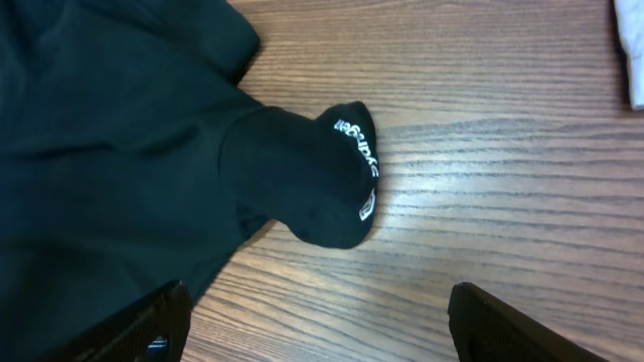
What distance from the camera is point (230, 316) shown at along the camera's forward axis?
0.252 m

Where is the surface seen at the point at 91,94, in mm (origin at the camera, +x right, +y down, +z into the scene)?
(-207, -78, 294)

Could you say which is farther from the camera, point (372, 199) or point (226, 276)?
point (226, 276)

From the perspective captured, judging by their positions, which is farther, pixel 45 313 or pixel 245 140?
pixel 45 313

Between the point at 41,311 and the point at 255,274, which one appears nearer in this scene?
the point at 255,274

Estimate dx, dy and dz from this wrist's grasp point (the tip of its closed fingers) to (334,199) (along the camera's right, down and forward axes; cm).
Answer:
(1.0, -2.2, 10.9)

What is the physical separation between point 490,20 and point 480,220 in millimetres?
136

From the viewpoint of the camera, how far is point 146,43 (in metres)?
0.277

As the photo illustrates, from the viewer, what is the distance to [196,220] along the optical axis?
261 millimetres

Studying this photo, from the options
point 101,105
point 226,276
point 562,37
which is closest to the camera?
point 562,37

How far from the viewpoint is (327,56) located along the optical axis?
0.837 ft

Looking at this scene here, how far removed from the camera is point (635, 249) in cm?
18.1

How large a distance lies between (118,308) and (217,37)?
24.8 cm

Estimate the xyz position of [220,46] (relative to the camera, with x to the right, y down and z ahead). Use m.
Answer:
(-0.082, -0.111, 0.271)

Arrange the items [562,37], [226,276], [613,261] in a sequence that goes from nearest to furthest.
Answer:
[613,261], [562,37], [226,276]

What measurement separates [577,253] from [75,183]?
0.393 metres

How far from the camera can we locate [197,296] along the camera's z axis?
0.263 meters

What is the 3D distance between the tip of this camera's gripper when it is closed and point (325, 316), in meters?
0.148

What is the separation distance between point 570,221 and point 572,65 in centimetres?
9.7

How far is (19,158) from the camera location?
0.316 metres

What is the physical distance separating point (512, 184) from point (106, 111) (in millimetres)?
329

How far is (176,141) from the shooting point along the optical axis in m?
0.263

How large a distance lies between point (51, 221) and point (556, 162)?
41.2 centimetres

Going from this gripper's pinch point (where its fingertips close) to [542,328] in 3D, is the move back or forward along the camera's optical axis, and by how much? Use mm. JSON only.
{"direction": "back", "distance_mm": 29}

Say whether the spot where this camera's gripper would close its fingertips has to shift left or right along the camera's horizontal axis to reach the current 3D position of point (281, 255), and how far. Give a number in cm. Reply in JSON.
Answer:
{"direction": "left", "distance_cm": 2.8}

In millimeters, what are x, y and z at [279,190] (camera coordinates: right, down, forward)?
(-26, 7, 211)

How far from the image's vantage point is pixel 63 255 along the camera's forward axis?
297 mm
